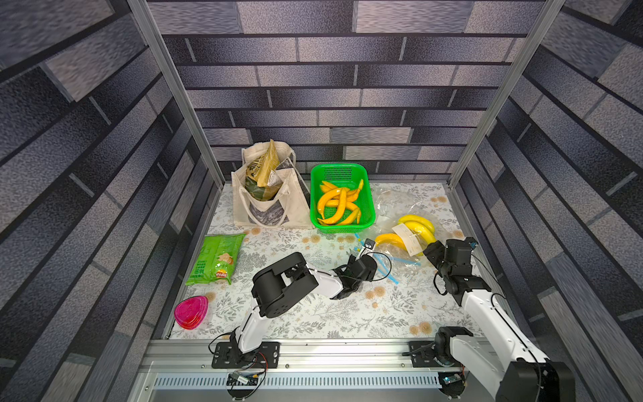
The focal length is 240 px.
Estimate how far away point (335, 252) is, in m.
0.989
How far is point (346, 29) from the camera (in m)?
0.776
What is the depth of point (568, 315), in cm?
67.4
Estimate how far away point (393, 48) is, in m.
0.820
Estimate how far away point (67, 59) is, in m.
0.514
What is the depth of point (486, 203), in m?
1.021
